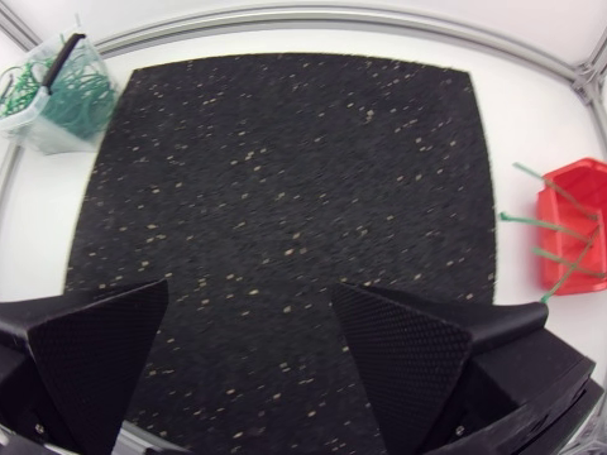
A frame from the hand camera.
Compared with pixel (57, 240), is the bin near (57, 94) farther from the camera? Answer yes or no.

No.

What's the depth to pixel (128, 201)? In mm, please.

~351 millimeters.

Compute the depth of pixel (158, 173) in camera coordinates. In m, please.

~0.356 meters.

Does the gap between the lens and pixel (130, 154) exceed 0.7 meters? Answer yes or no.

No.

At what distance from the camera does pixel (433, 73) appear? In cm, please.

~35.7 centimeters.

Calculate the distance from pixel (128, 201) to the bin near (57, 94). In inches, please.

~8.1 inches.

